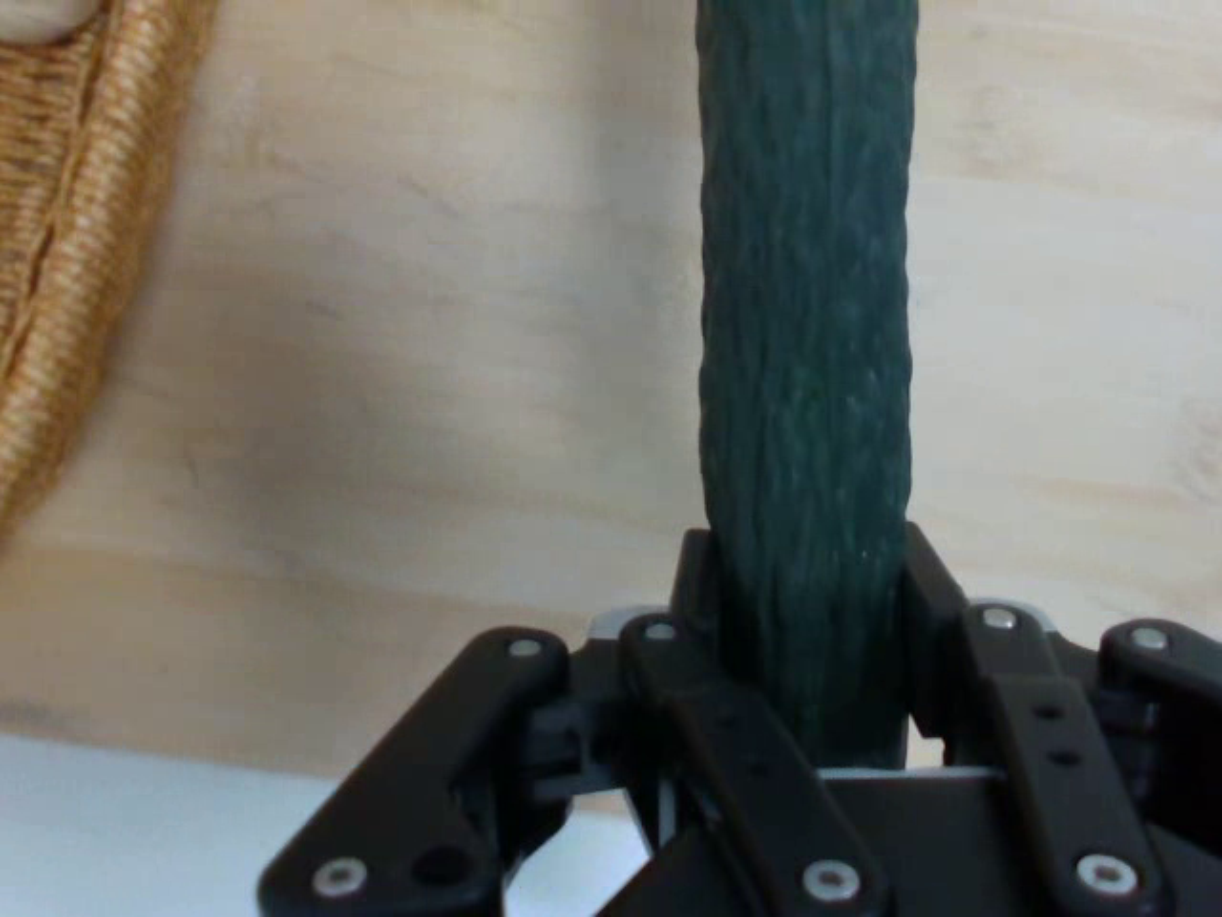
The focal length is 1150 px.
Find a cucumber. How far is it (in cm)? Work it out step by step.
Position in the image: (802, 344)
Edge pixels: (699, 383), (909, 383)
Span in pixels = 909 − 699 = 210 px
Physical span ≈ 3.2 cm
Distance = focal length × physical span ÷ span in pixels = 1150 × 3.2 ÷ 210 = 17.5 cm
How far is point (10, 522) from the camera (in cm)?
26.5
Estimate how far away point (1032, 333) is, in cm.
29.4
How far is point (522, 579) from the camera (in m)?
0.282
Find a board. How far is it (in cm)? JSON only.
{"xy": [384, 384], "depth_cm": 28.6}
